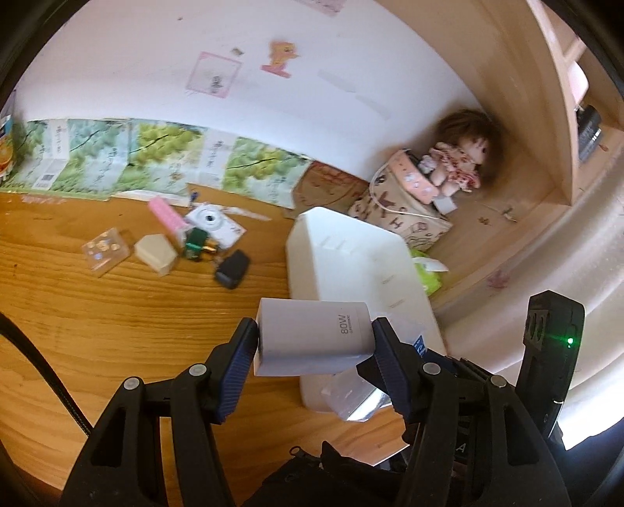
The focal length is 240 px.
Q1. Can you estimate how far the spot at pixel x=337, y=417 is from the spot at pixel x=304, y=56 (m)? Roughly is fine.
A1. Straight line: 0.55 m.

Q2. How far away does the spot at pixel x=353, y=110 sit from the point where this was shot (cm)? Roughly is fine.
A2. 38 cm or so.

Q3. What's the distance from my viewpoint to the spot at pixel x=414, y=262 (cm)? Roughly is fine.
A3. The spot at pixel x=414, y=262 sits about 49 cm away.

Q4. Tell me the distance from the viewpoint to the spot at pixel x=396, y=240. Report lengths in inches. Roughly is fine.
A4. Its depth is about 19 in.

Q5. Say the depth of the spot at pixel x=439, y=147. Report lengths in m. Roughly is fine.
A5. Its depth is about 0.42 m.

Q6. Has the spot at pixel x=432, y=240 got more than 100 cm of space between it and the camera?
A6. no

